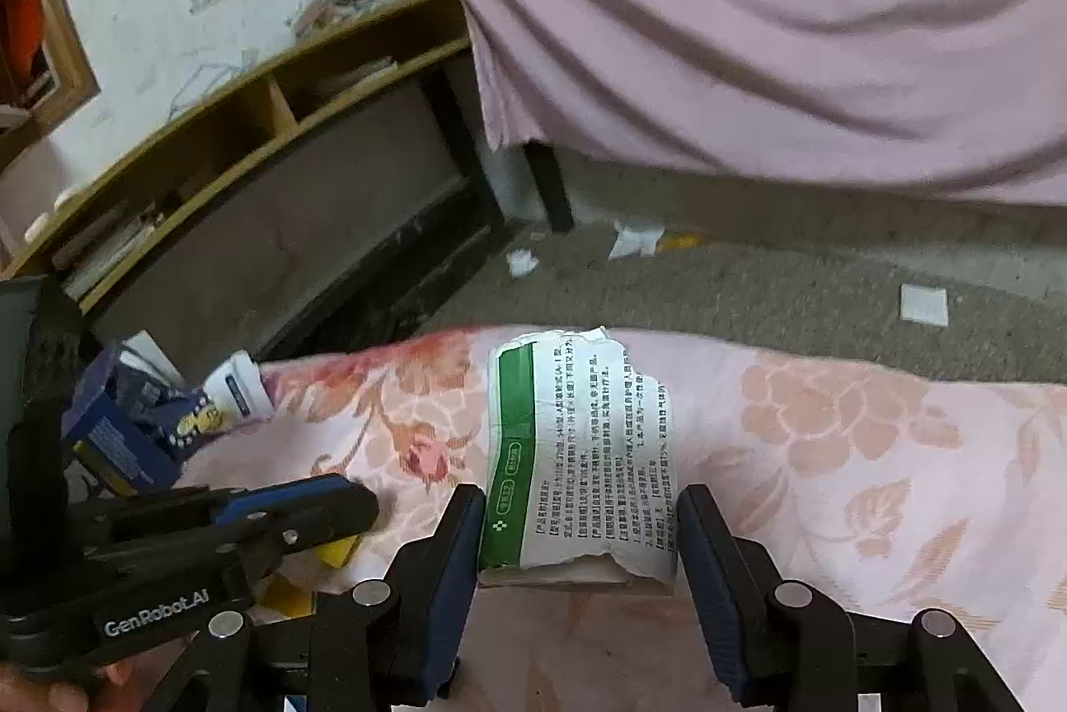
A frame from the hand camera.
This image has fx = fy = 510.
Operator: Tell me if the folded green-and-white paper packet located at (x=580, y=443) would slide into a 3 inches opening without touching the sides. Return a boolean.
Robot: true
